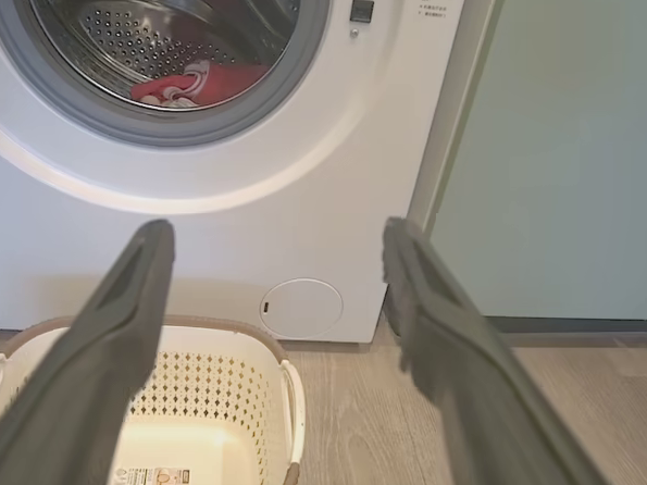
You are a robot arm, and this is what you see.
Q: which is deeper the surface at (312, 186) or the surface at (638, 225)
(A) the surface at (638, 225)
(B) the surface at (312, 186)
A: (A) the surface at (638, 225)
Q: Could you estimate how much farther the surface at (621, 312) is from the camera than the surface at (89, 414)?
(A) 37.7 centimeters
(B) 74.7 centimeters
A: (B) 74.7 centimeters
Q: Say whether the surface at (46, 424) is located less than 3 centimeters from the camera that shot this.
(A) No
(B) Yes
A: (A) No
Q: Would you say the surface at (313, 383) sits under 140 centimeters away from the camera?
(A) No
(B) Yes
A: (B) Yes
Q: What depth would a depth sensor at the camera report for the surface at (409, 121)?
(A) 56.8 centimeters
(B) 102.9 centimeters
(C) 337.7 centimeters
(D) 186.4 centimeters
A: (A) 56.8 centimeters
